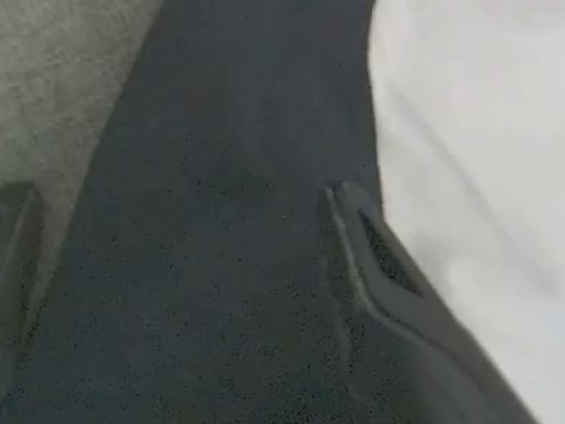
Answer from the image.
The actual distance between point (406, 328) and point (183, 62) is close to 5 cm.
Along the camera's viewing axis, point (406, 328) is 8 cm out.
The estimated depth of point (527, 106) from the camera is 17 cm.
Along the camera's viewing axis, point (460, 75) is 15 cm out.
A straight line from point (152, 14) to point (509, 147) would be 9 cm long.
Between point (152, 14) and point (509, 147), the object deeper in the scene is point (509, 147).
